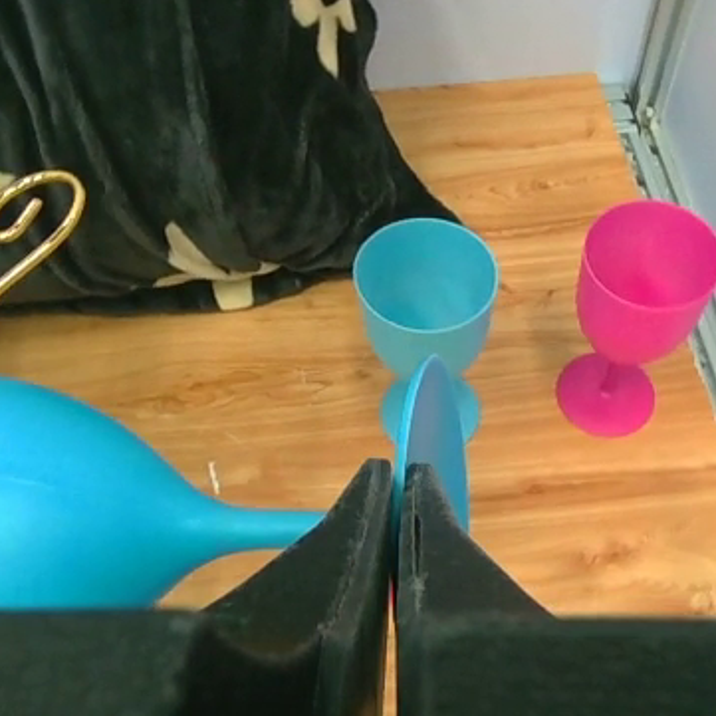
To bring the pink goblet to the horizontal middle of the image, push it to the left.
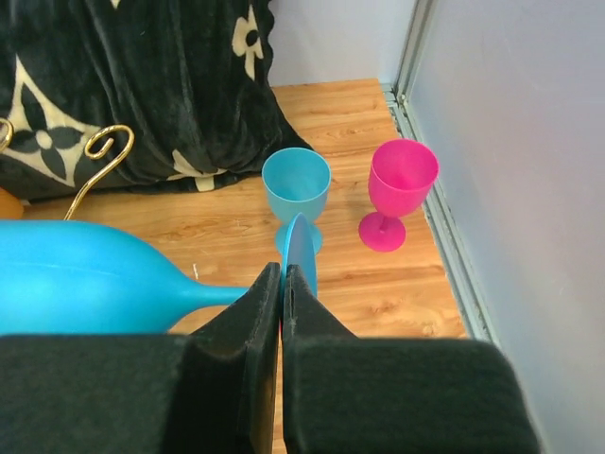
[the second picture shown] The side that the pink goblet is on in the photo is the right.
